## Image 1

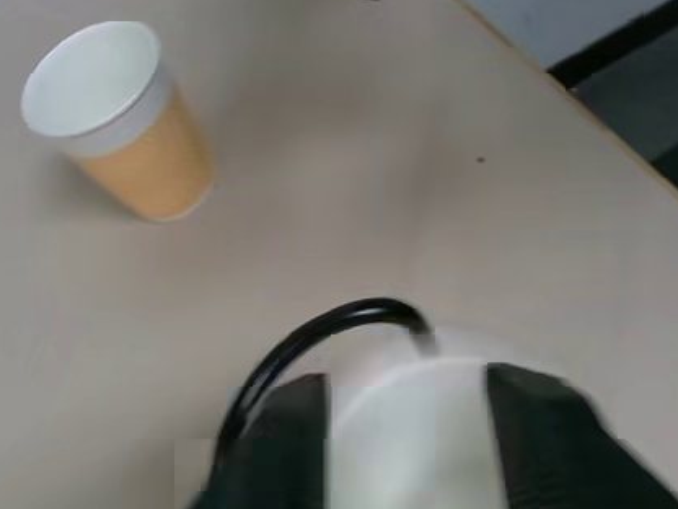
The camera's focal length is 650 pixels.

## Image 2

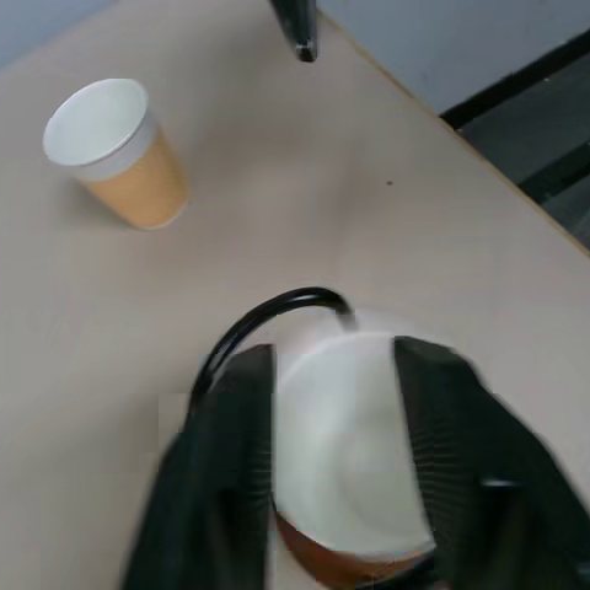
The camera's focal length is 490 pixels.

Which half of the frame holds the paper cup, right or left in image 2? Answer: left
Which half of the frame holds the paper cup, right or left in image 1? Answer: left
